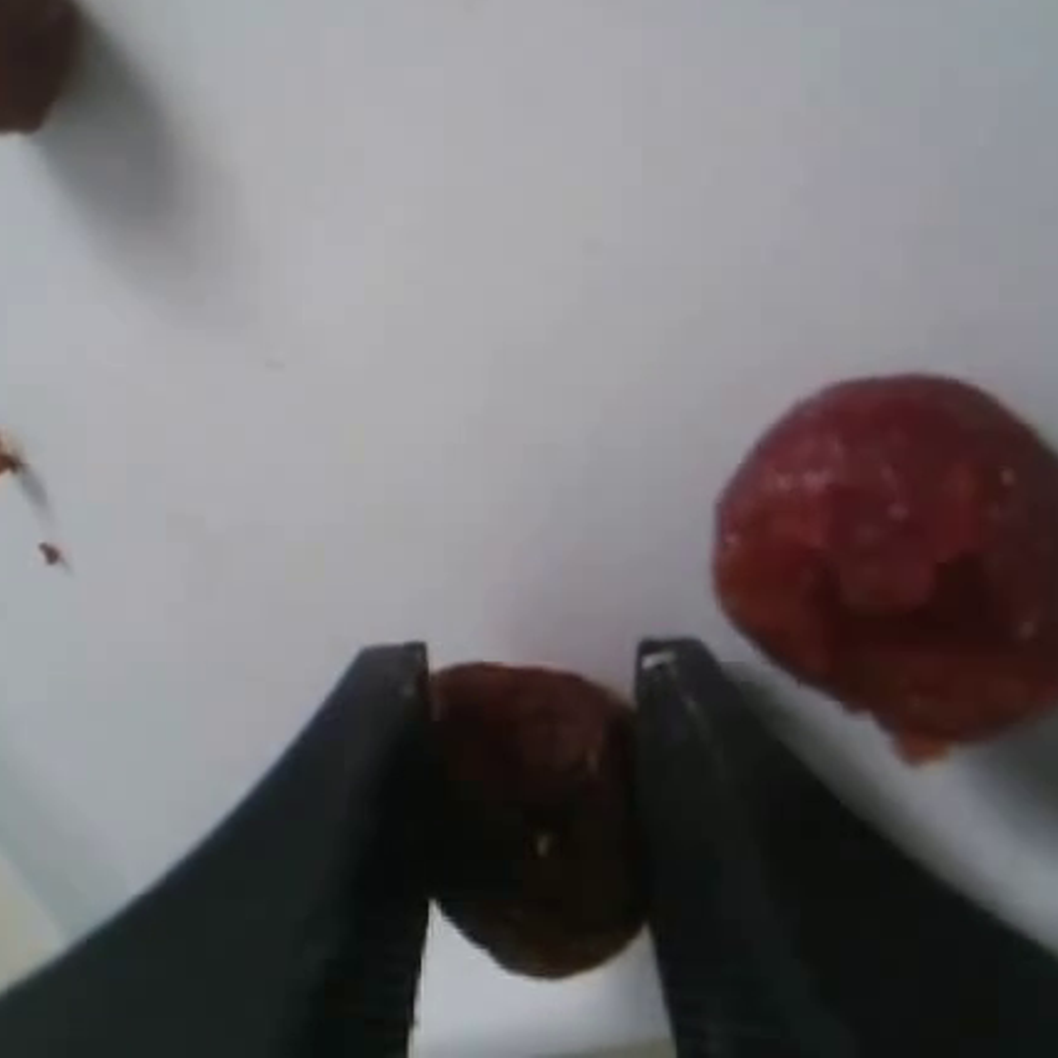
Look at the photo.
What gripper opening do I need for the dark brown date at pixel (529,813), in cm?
1.7
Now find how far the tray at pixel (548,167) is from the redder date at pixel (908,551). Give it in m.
0.048
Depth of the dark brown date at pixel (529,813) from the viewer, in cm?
10.6
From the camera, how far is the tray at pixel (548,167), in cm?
11.1
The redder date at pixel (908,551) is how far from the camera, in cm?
8.5
